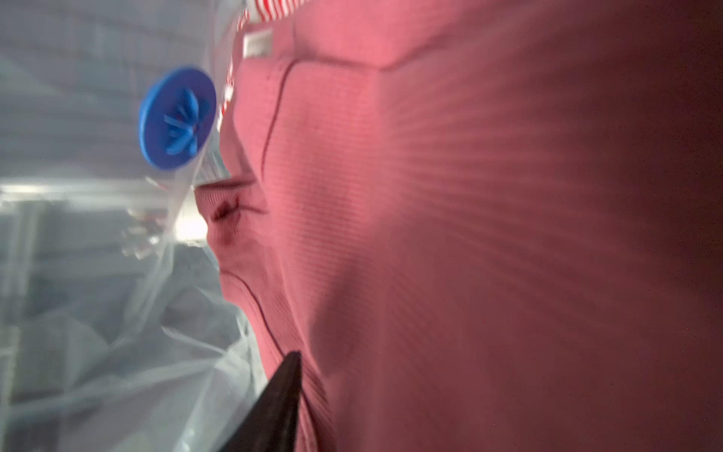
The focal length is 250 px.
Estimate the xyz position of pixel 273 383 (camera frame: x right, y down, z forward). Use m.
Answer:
(-0.023, 0.045, 0.075)

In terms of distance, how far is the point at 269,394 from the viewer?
71 millimetres

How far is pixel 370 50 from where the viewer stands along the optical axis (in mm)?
64

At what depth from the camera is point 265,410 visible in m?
0.065

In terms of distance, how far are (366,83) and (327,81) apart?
1.1cm

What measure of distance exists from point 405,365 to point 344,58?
0.085m

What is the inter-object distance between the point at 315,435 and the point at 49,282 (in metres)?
0.661

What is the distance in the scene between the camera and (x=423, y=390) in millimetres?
72

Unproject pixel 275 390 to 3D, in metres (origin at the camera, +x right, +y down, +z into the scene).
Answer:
(-0.022, 0.045, 0.072)

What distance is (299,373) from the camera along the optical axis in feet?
0.267

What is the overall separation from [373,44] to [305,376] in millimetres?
90

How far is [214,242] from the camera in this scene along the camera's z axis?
18.5 centimetres

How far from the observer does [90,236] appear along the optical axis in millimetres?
521

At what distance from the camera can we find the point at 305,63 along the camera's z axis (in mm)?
74

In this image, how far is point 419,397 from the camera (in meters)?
0.071

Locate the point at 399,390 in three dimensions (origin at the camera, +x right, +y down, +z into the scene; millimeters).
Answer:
(15, 47, 75)
